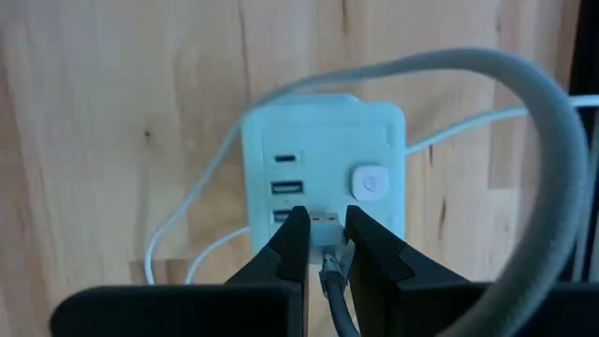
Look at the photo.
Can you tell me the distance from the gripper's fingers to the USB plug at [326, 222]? 0.006 m
